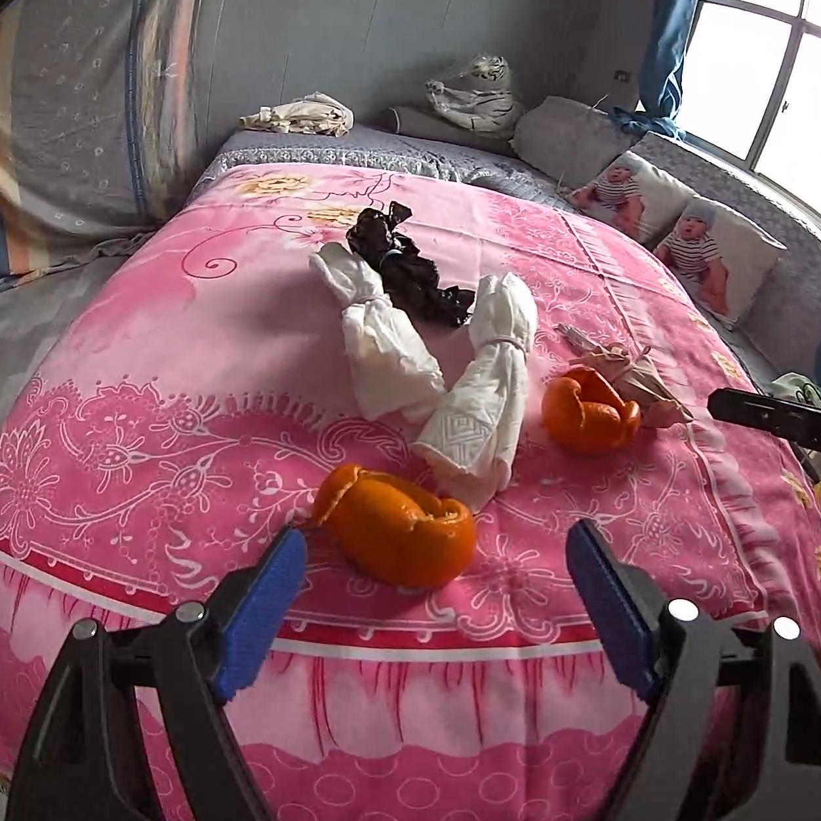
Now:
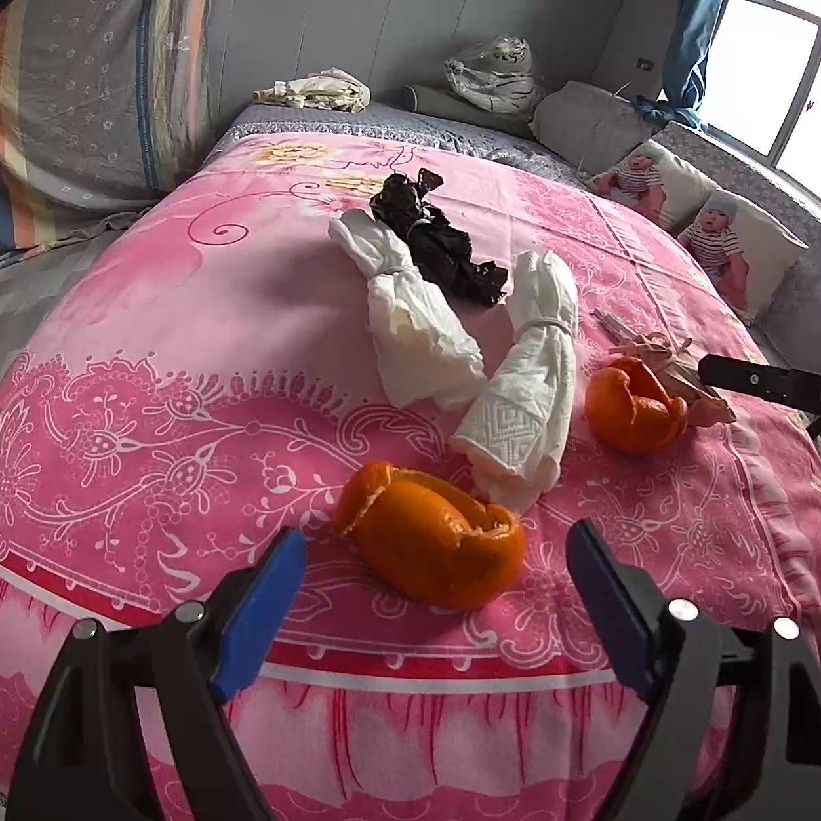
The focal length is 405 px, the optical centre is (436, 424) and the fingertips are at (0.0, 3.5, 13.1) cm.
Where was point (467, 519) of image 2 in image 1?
[423, 510]
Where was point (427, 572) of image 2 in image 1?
[389, 554]
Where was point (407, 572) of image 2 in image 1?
[373, 555]
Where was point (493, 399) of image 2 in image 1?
[447, 410]
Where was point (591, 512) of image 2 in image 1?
[545, 507]
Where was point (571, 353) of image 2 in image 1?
[522, 367]
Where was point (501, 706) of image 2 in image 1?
[459, 673]
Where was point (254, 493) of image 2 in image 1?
[247, 495]
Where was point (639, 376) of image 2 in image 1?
[592, 384]
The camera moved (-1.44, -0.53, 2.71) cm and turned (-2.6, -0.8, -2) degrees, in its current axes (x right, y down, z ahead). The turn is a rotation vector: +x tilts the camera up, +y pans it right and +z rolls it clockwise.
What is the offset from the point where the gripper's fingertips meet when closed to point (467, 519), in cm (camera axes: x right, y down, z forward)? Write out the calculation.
Same point in image 1: (423, 510)
Lens distortion: small
Corrected for the turn = (423, 510) rotated by (2.6, 0.8, 2) degrees = (426, 491)
Shift in x = 426 − 467 = -41 px
Pixels from centre = 426 − 436 = -10 px
Depth = (focal length × move right − pixels from centre × move ahead) ÷ shift = (405 × (-1.44) − (-10) × 2.71) ÷ (-41) = (-583.2 − (-27.1)) ÷ (-41) = -556.1 ÷ (-41) = 13.6 cm
Right of the camera = (x − centre x) × depth ÷ focal length = (467 − 436) × 13.6 ÷ 405 = 1.0 cm
Down from the camera = (y − centre y) × depth ÷ focal length = (519 − 424) × 13.6 ÷ 405 = 3.2 cm
From the fingertips = (right, down, depth) − fingertips = (1.0, 3.2, 13.6) − (0.0, 3.5, 13.1) = (1.0, -0.3, 0.5) cm
Would the fingertips close on that exact spot? maybe
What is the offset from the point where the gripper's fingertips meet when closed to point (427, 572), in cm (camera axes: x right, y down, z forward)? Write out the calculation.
Same point in image 1: (389, 554)
Lens distortion: small
Corrected for the turn = (389, 554) rotated by (2.6, 0.8, 2) degrees = (391, 532)
Shift in y = 532 − 572 = -40 px
Pixels from centre = 532 − 424 = 108 px
Depth = (focal length × move down − pixels from centre × move ahead) ÷ shift = (405 × (-0.53) − 108 × 2.71) ÷ (-40) = (-214.65 − 292.68) ÷ (-40) = -507.33 ÷ (-40) = 12.7 cm
Right of the camera ≈ -0.3 cm
Down from the camera ≈ 4.9 cm
From the fingertips = (right, down, depth) − fingertips = (-0.3, 4.9, 12.7) − (0.0, 3.5, 13.1) = (-0.3, 1.4, -0.4) cm
Would the fingertips close on that exact spot? maybe
